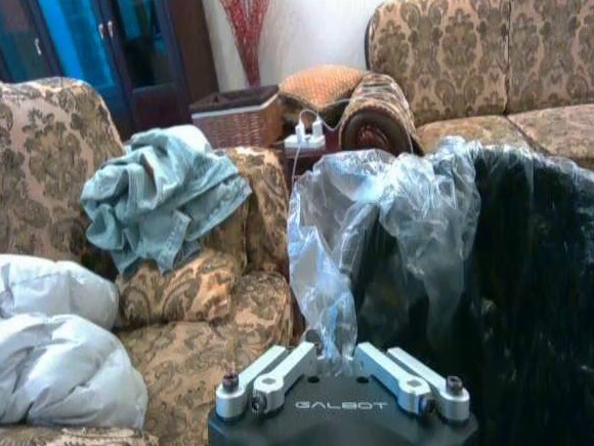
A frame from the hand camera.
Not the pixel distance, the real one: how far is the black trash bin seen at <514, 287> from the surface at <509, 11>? 2.00m.
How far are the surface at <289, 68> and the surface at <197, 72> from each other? 0.62m.
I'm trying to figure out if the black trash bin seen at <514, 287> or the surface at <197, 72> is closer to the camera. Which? The black trash bin seen at <514, 287>.
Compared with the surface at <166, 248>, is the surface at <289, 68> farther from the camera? Yes.
